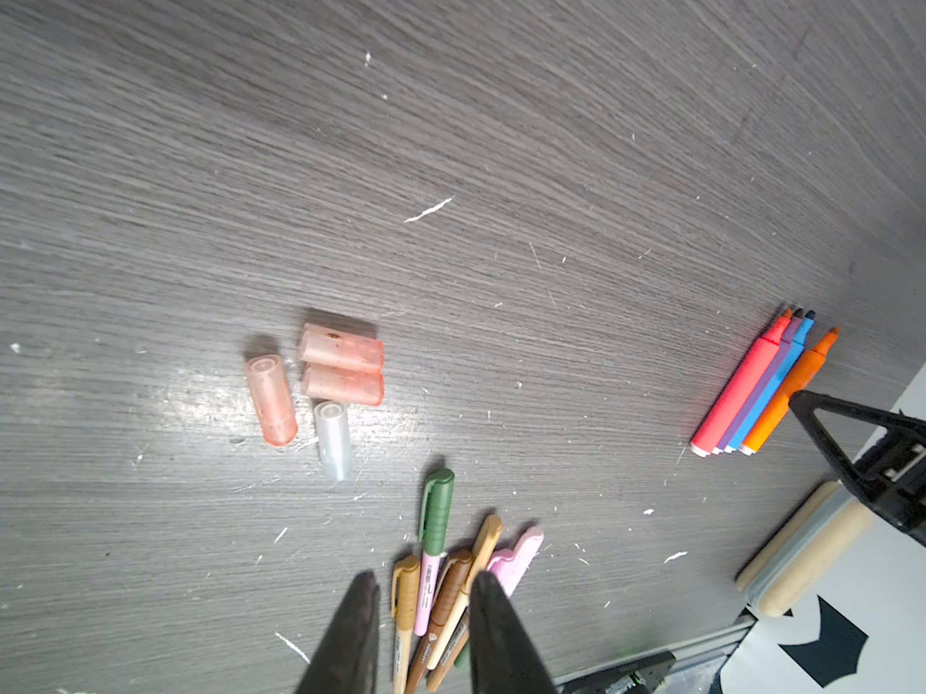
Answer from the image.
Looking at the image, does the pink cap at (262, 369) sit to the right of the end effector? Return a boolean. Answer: False
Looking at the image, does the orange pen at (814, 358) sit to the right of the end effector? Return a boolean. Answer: True
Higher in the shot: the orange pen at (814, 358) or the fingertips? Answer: The orange pen at (814, 358).
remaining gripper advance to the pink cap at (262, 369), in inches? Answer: About 3.8 in.
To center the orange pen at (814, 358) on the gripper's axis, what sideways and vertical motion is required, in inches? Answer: Right 13.1 in; down 2.8 in.
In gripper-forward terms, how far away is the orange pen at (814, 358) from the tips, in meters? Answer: About 0.250 m.
